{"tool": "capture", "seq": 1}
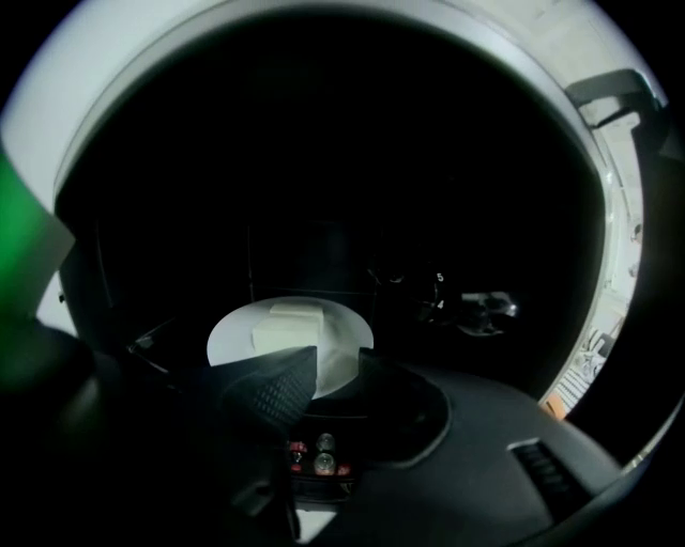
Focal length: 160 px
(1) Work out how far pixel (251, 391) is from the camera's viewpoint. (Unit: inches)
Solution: 1.7 inches
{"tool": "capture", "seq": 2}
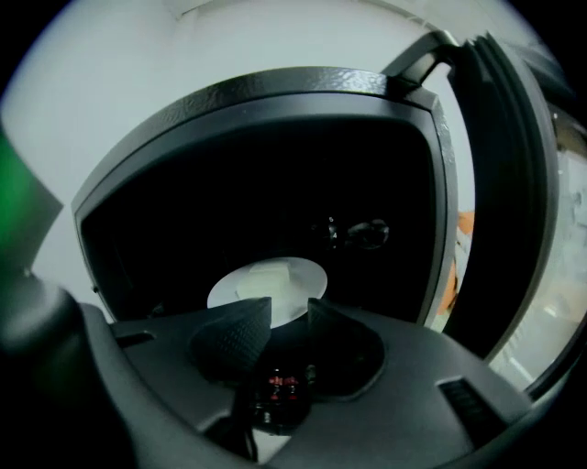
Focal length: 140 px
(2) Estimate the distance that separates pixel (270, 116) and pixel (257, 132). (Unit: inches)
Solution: 0.4 inches
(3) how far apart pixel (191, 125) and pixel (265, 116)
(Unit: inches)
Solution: 1.4 inches
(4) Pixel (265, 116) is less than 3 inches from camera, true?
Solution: Yep
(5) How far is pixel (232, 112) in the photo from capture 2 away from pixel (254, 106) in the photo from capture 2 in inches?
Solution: 0.4 inches
